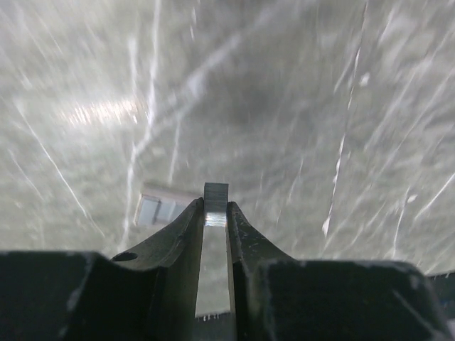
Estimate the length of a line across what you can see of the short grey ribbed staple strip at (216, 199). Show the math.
Actual span: about 2.3 cm
Opposite edges: (216, 183), (216, 226)
Apparent span = 226 - 183 = 43 px
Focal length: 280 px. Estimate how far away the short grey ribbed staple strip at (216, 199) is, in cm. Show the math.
Distance = focal length * actual span / apparent span = 280 * 2.3 / 43 = 15.0 cm
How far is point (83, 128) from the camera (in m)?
0.188
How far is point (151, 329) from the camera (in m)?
0.058
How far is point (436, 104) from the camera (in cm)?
21.9
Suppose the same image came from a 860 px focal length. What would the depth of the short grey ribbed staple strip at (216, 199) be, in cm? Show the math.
Distance = focal length * actual span / apparent span = 860 * 2.3 / 43 = 46.0 cm
